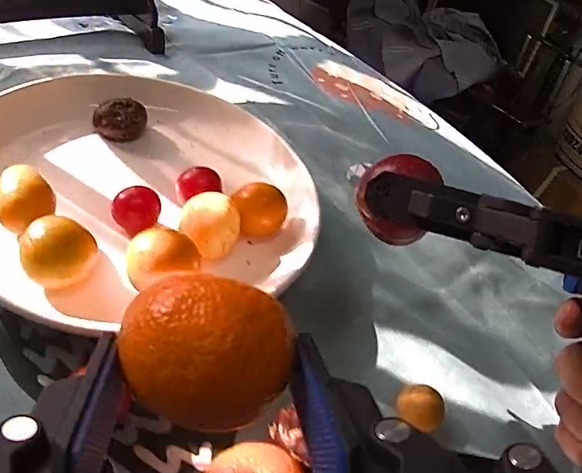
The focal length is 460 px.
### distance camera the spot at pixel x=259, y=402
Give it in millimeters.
Approx. 103 millimeters

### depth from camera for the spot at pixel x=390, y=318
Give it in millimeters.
Approx. 289 millimeters

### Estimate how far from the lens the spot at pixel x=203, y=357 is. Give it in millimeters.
Approx. 96 millimeters

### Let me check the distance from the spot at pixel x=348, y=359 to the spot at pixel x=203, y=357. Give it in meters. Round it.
Approx. 0.18 meters

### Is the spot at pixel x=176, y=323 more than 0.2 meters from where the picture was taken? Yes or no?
No

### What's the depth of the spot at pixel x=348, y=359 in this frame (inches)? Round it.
Approx. 10 inches

